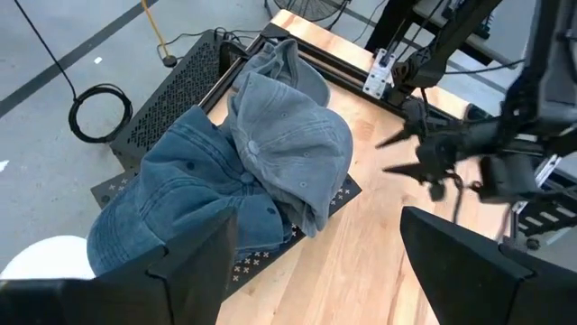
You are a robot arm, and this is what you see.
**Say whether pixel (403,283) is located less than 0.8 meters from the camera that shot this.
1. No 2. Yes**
2

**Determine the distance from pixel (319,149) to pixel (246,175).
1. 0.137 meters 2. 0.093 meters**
2

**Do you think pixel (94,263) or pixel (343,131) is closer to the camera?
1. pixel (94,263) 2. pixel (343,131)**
1

